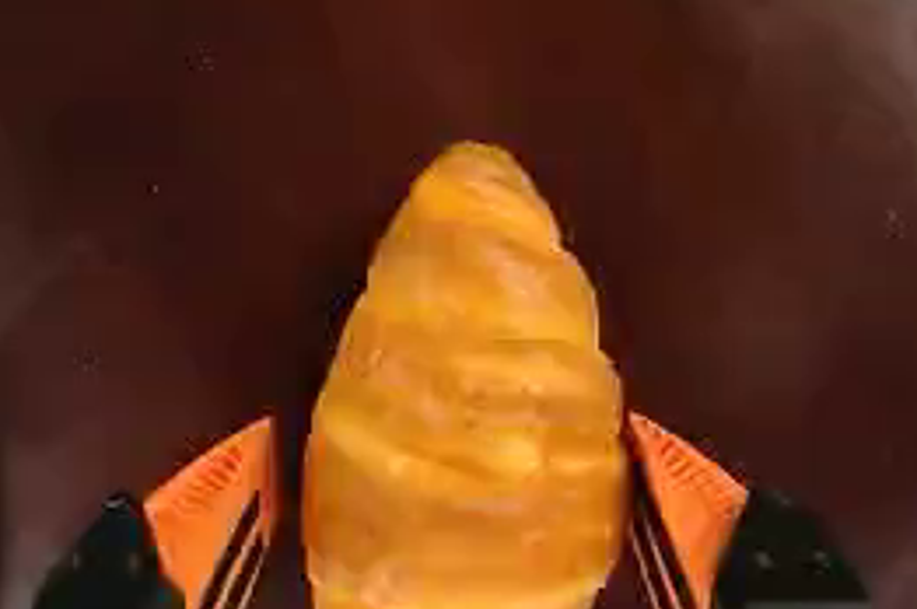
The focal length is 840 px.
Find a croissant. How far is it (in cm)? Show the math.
Position in the image: (467, 467)
Opposite edges: (306, 483), (621, 483)
Size in the image = 621 - 306 = 315 px
Actual size ≈ 6.2 cm
Depth = focal length × actual size / size in the image = 840 × 6.2 / 315 = 16.5 cm
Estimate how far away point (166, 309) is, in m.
0.199
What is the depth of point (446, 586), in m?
0.154
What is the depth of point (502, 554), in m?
0.154
